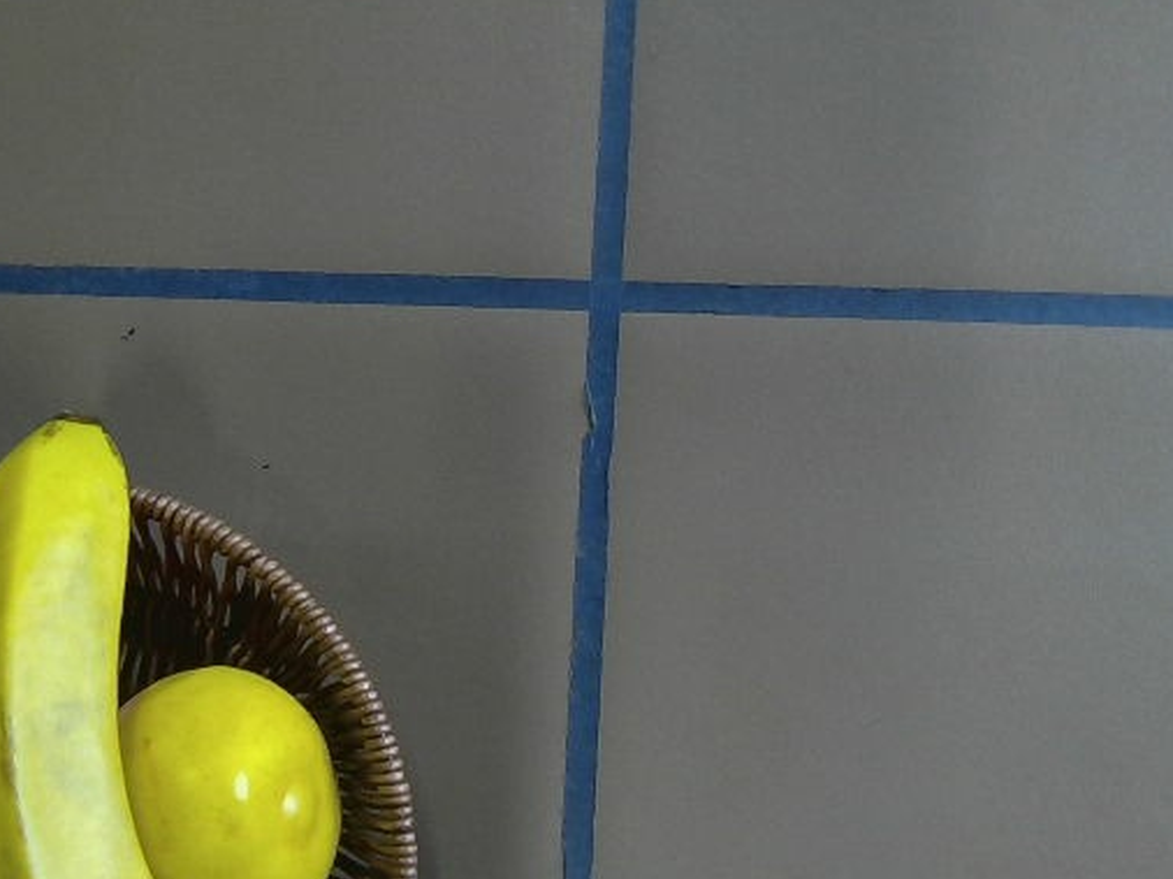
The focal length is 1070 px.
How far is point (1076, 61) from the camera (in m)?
0.34
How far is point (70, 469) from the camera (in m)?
0.28
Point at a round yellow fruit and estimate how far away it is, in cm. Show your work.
Position in the image: (232, 805)
Edges: (139, 837), (333, 772)
Size in the image = sqrt((333 - 139)^2 + (837 - 772)^2) = 205 px
True size: about 5.4 cm
Distance = focal length * true size / size in the image = 1070 * 5.4 / 205 = 28.2 cm
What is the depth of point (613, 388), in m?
0.35
